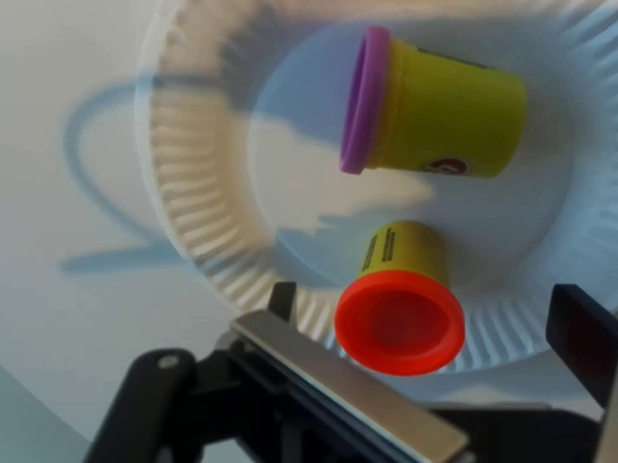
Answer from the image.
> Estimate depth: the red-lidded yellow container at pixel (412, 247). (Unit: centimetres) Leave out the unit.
19
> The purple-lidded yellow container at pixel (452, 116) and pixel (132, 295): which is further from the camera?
pixel (132, 295)
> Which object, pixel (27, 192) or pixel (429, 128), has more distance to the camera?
pixel (27, 192)
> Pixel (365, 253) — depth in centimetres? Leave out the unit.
21
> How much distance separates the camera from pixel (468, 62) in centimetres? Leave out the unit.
15
